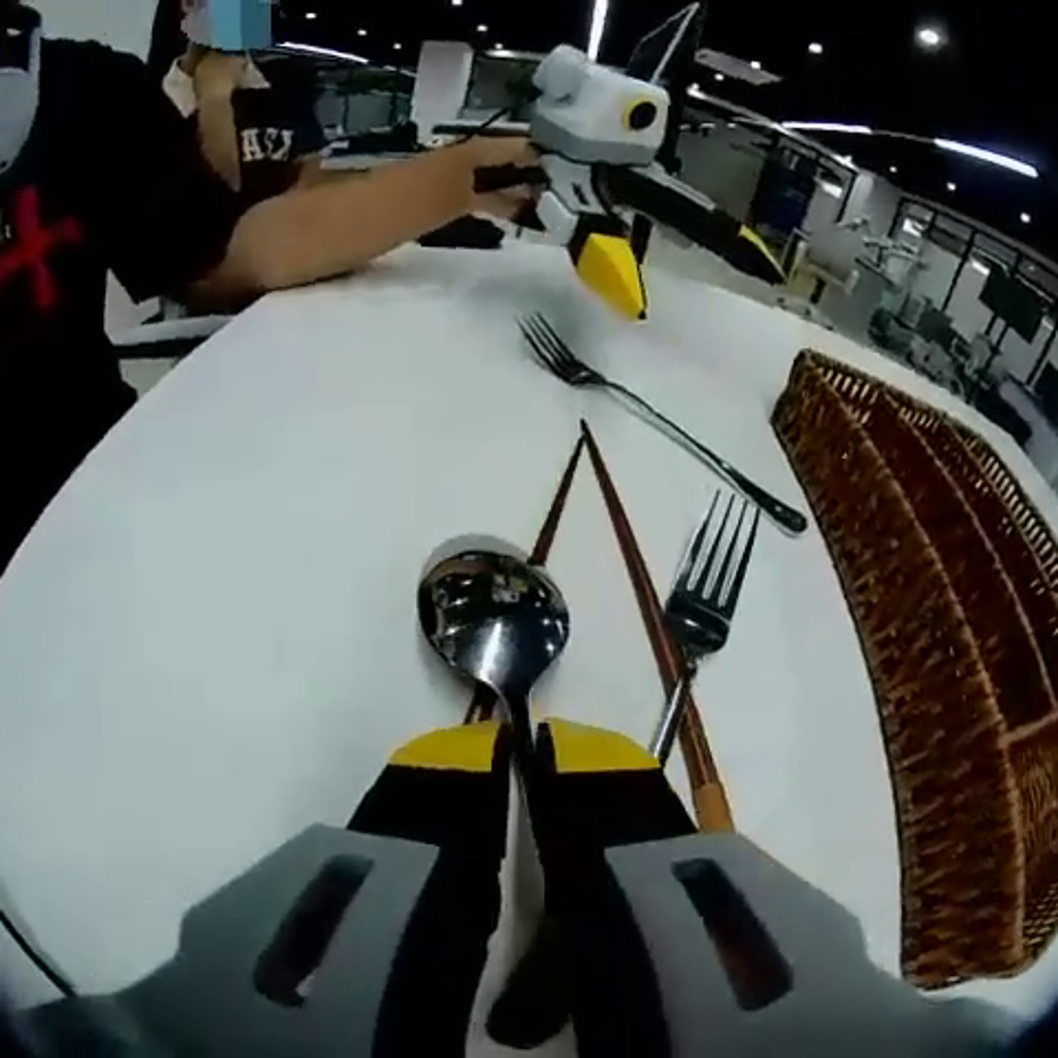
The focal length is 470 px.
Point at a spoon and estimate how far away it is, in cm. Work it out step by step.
Pixel: (494, 616)
Endpoints: (461, 675), (562, 601)
Size in the image = sqrt((562 - 461)^2 + (675 - 601)^2) = 125 px
True size ≈ 3.7 cm
Depth = focal length * true size / size in the image = 470 * 3.7 / 125 = 13.9 cm
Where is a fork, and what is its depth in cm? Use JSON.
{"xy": [708, 578], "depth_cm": 17.2}
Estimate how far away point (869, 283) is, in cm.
311.8
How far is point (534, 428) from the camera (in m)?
0.223
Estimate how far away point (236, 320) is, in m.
0.278
